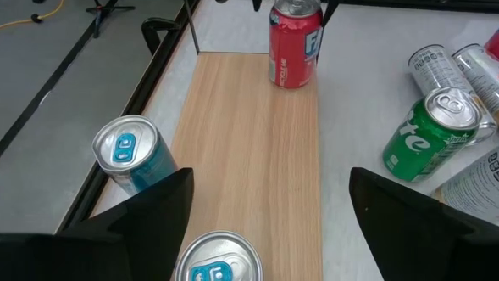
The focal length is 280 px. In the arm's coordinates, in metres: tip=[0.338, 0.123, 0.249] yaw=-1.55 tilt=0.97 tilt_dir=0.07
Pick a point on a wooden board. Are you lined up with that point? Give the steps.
Wooden board: pixel (246, 140)
Where the gripper would land if lowered straight down: (268, 269)
Gap right in the picture ≈ -0.023 m
Gap up in the picture ≈ 0.157 m
Picture right, in the arm's axes = (cos(yaw), sin(yaw)) = (cos(-1.55), sin(-1.55)) = (0.021, -1.000)
Picture up, in the arm's axes = (-sin(yaw), cos(yaw)) = (1.000, 0.021)
Move = gap right × picture right + gap up × picture up = -0.023 × (0.021, -1.000) + 0.157 × (1.000, 0.021) = (0.157, 0.026) m
Goal = tip + move = (0.338, 0.123) + (0.157, 0.026) = (0.495, 0.149) m
Length of the move = √(0.157² + 0.026²) = 0.159 m
Lined up (within 0.02 m)? 0.159 ≥ 0.02, so no
